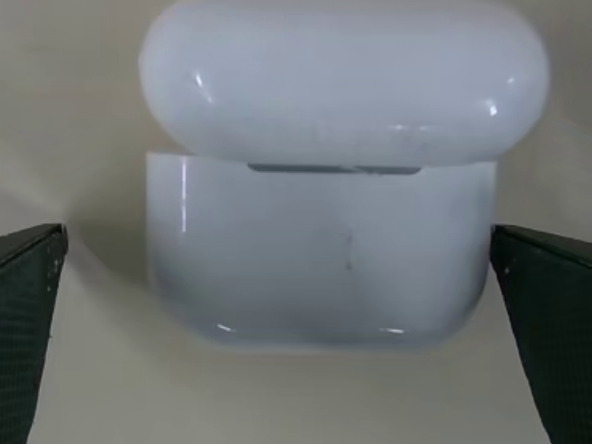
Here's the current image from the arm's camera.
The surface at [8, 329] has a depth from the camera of 0.073 m.
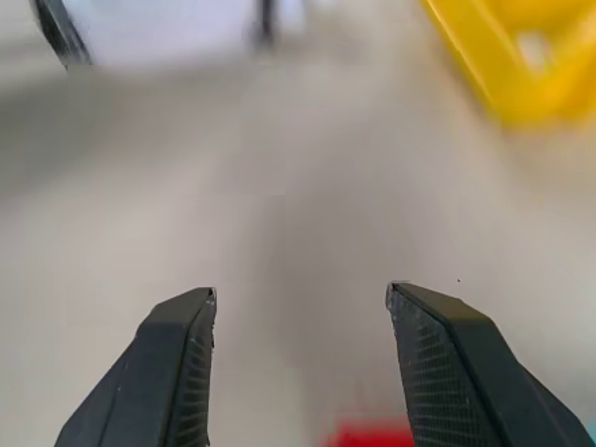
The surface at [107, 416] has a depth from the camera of 0.062 m.
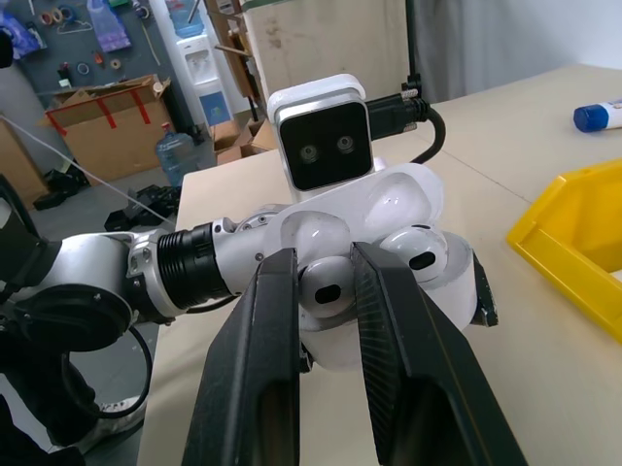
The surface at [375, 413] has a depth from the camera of 0.072 m.
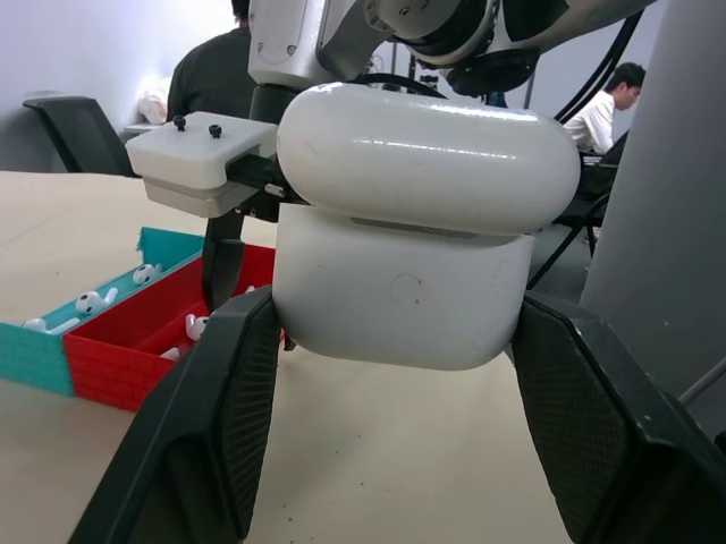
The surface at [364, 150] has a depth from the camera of 0.072 m.
